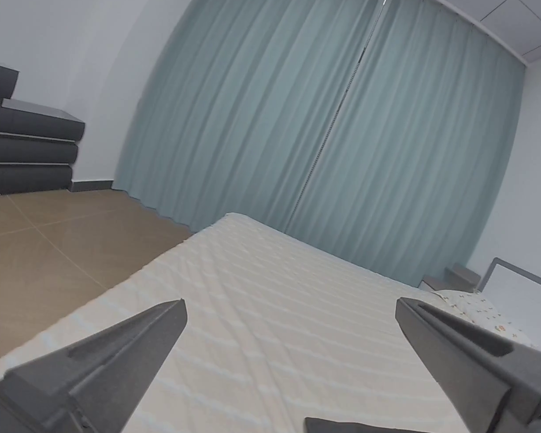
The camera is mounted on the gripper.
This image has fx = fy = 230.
> how far away is the spot at pixel (466, 27) from the camera in this shot
In feet, please. Use a full sentence.
From the look of it, the spot at pixel (466, 27) is 4.1 feet from the camera.
> In this image, which is closer: the spot at pixel (136, 207) or the spot at pixel (471, 307)? Use a full sentence.
Of the spot at pixel (471, 307) and the spot at pixel (136, 207), the one nearer the lens is the spot at pixel (471, 307).
> how far away is the spot at pixel (330, 220) from the camera in this shot
In feet, please. Use a full sentence.
The camera is separated from the spot at pixel (330, 220) by 5.8 feet.
> Let me know the depth of the spot at pixel (287, 58). In feet, please. Use a full sentence.
Relative to the camera, the spot at pixel (287, 58) sits at a depth of 5.1 feet.
